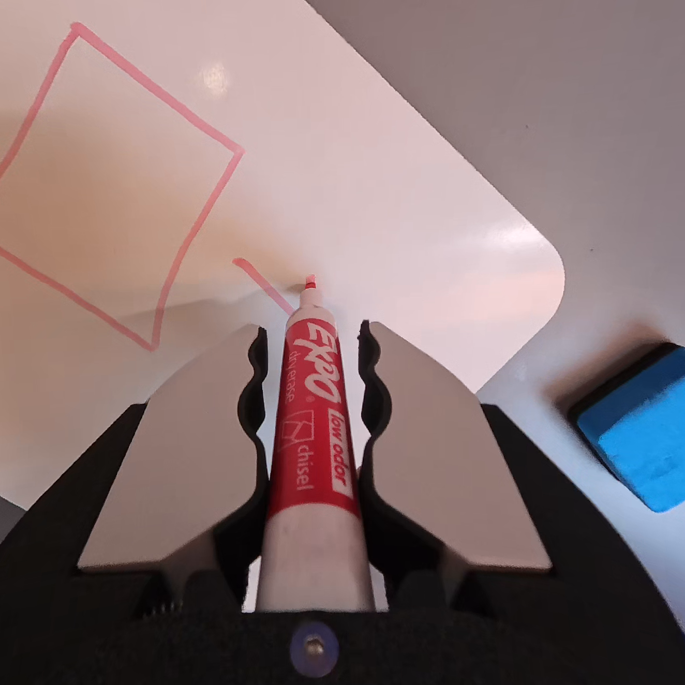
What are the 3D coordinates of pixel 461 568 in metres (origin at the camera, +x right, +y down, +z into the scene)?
(0.018, 0.034, 0.063)

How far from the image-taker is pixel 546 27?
14.3 centimetres

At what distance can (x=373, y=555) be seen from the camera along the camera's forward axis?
0.244 feet

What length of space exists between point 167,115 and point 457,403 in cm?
13.2

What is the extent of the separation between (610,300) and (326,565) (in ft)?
0.53

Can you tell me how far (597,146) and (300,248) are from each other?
0.359 feet

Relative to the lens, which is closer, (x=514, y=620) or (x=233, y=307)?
(x=514, y=620)

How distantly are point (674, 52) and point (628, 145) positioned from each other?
29 mm

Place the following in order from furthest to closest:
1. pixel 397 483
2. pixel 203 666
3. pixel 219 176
pixel 219 176 > pixel 397 483 > pixel 203 666

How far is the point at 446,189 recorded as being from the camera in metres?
0.15

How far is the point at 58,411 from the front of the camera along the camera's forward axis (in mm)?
167

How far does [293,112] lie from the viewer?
0.14 m

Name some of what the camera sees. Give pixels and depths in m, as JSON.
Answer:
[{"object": "red marker", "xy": [315, 425], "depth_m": 0.085}]

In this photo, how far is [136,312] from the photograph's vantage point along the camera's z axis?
0.16m

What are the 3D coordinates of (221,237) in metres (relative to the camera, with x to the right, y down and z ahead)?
(-0.045, -0.038, 0.152)

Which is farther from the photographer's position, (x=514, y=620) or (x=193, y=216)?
(x=193, y=216)

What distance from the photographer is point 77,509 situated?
0.217 ft

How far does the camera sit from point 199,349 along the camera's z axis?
0.16 metres
